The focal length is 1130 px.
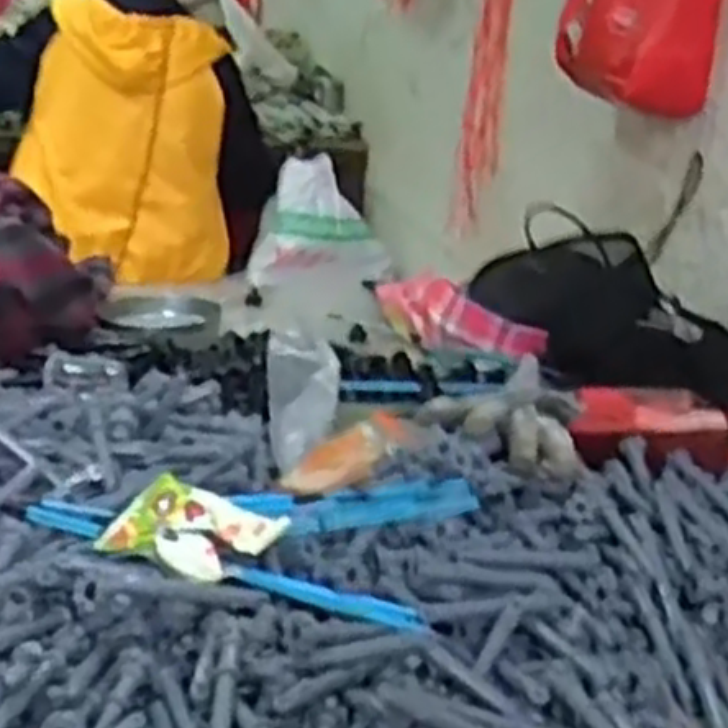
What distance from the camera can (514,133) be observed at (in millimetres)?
1781

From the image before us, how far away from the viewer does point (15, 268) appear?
39.46 inches

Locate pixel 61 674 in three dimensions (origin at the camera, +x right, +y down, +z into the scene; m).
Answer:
(-0.157, 0.160, 0.616)

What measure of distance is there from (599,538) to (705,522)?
0.098 meters

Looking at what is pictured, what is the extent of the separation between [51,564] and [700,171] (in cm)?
89.9

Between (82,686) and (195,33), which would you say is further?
(195,33)

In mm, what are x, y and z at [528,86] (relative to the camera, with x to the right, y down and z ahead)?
(257, -434, 1720)

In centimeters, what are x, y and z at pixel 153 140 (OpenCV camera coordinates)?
(-37.2, -39.5, 198.6)

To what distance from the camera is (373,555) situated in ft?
2.325

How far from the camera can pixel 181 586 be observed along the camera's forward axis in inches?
26.13

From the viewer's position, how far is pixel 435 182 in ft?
7.185

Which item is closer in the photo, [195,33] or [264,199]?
[195,33]

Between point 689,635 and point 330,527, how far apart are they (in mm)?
234

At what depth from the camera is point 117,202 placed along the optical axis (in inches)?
80.19

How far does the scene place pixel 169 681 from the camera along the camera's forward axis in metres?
0.626

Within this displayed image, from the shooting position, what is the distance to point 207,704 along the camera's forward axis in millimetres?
596

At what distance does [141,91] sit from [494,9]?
2.053 ft

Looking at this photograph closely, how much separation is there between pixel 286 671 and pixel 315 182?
160.5 cm

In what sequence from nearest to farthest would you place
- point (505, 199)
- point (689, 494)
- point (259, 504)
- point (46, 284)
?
point (259, 504) → point (689, 494) → point (46, 284) → point (505, 199)

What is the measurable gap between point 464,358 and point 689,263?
35.4 centimetres

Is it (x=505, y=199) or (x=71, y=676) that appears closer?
(x=71, y=676)

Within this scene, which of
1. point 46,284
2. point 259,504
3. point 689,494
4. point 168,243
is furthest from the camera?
point 168,243

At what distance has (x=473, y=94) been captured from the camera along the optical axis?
6.249 feet
